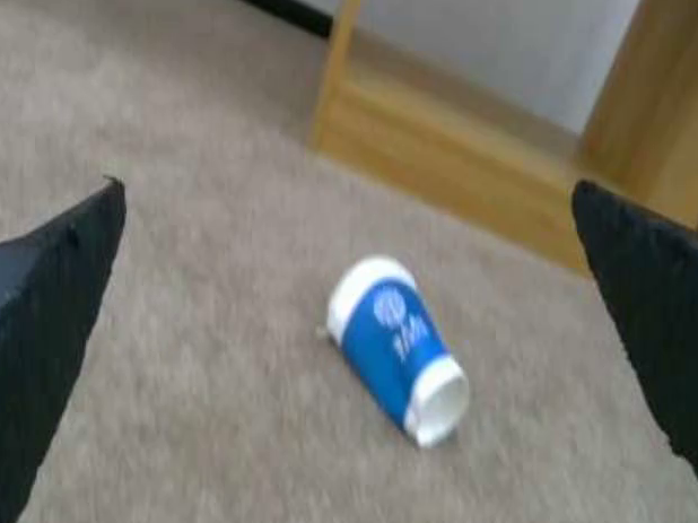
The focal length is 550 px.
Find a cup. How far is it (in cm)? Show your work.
Pixel: (383, 330)
Edge pixels: (361, 377), (435, 327)
Apparent span = √((435 - 361)² + (377 - 327)²) = 89 px
Physical span ≈ 7.4 cm
Depth = focal length × physical span / apparent span = 550 × 7.4 / 89 = 45.7 cm
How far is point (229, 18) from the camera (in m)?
1.28
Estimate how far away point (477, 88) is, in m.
1.16
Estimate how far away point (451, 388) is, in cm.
45.3
